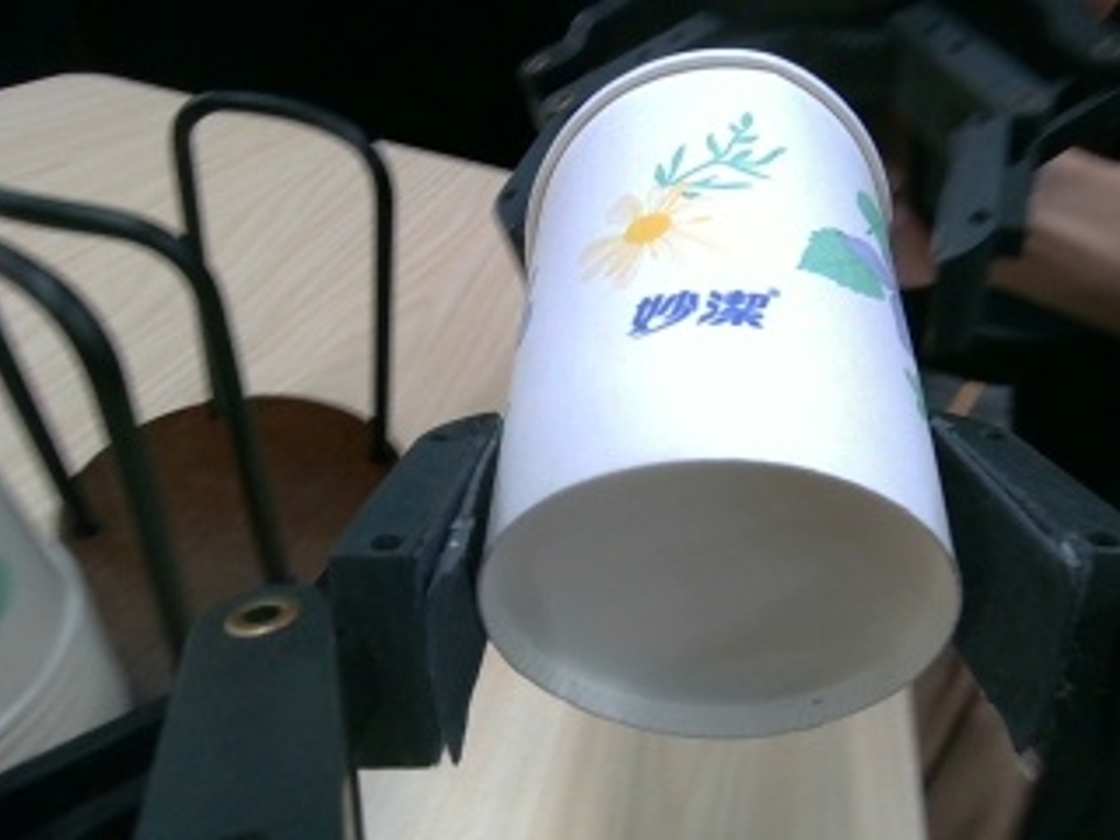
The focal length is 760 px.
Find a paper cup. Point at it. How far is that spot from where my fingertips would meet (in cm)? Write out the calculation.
Where the fingertips would meet: pixel (702, 471), depth ~ 11.4 cm
Paper cup: pixel (722, 593), depth ~ 7.4 cm
Forward = object depth - fingertip depth = 7.4 - 11.4 = -4.0 cm
Right of the fingertips ~ -0.1 cm
Down from the fingertips ~ 0.9 cm
Straight-line distance = sqrt(forward**2 + right**2 + down**2) = sqrt((-4.0)**2 + (-0.1)**2 + 0.9**2) = 4.1 cm
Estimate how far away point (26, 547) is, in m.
0.146
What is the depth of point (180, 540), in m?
0.234
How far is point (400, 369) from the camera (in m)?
0.341
